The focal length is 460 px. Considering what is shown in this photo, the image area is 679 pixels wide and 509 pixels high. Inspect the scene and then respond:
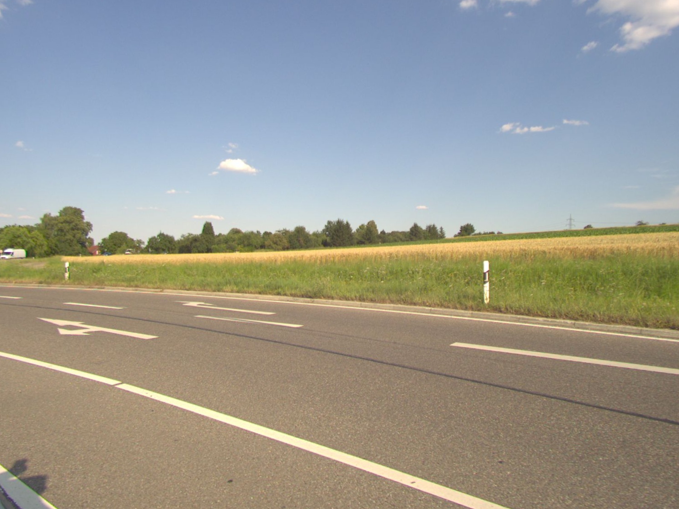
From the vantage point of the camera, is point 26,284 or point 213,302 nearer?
point 213,302

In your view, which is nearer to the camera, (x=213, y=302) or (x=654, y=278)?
(x=654, y=278)

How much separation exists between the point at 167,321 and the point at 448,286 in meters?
7.31

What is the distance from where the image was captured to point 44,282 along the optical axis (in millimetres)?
21974

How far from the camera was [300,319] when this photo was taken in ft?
31.7

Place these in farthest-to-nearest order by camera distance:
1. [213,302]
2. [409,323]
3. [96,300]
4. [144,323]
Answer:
[96,300] → [213,302] → [144,323] → [409,323]

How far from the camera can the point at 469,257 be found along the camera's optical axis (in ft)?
64.6

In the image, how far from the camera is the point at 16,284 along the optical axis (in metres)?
22.6

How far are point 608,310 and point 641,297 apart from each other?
2208 millimetres

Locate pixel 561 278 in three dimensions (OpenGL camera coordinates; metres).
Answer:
(5.64, -0.61, -11.65)

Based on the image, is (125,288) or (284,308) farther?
(125,288)

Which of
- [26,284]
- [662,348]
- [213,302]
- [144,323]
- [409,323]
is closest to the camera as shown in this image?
[662,348]

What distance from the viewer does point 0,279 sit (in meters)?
23.8

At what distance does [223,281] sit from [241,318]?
21.2 ft

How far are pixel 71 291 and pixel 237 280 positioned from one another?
8.69m

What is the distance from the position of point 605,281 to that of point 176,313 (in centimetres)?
1044

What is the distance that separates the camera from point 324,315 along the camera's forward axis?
1038 centimetres

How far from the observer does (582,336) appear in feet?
23.6

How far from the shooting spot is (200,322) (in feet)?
31.6

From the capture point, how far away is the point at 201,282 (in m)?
16.3

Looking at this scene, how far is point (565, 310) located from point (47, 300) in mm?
15753

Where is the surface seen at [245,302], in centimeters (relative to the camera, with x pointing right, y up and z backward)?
(-279, -137, -1349)

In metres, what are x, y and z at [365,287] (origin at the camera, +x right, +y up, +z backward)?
(0.72, -0.90, -12.89)
